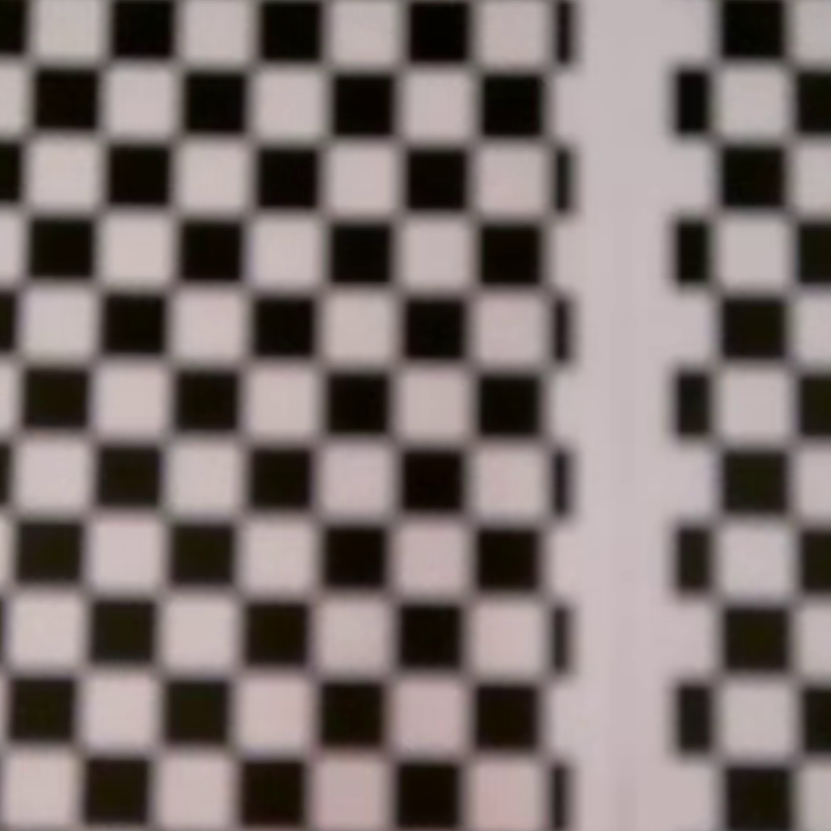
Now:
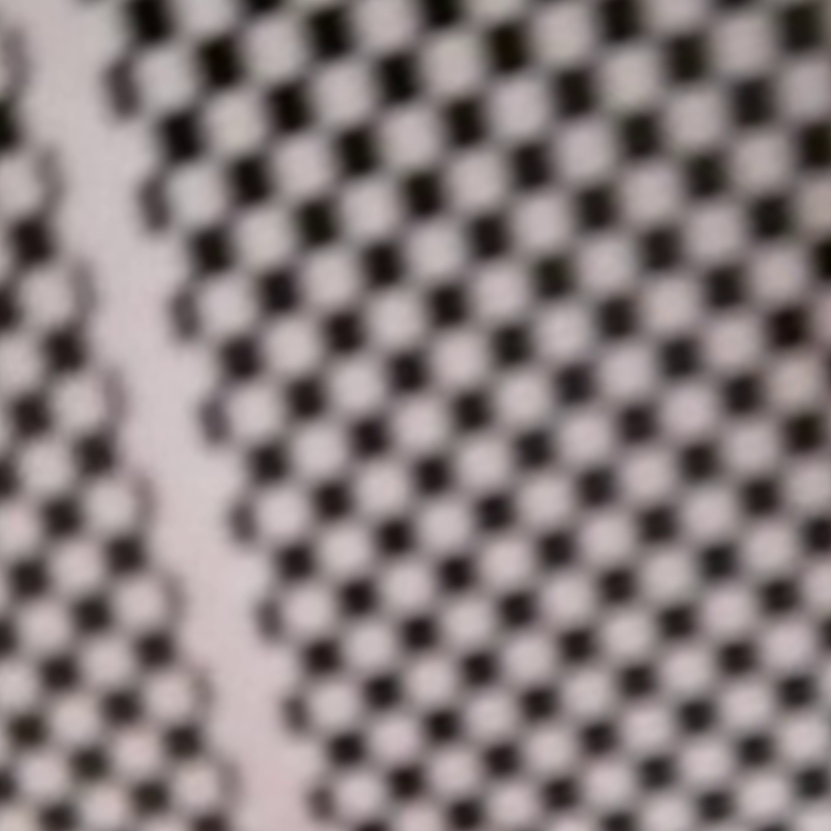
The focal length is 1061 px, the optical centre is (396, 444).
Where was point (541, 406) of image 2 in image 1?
out of view
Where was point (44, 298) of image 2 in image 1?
[503, 180]
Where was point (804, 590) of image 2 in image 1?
out of view
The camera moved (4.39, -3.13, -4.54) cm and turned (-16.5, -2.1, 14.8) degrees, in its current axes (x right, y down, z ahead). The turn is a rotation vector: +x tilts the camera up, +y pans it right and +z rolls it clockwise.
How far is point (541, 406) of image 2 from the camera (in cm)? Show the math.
In image 1: out of view, so can't triangulate
Depth ≈ 12.6 cm
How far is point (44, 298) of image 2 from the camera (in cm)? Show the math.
In image 1: (503, 180)
Lens distortion: small
Without the rotation = (503, 180) rotated by (16.5, 2.1, -14.8) degrees = (435, -206)
Disparity in y = -206 − 298 = -504 px
Pixels from centre = -206 − 444 = -650 px
Depth = (focal length × move down − pixels from centre × move ahead) ÷ disparity = (1061 × (-3.13) − (-650) × (-4.54)) ÷ (-504) = (-3320.93 − 2951) ÷ (-504) = -6271.93 ÷ (-504) = 12.4 cm
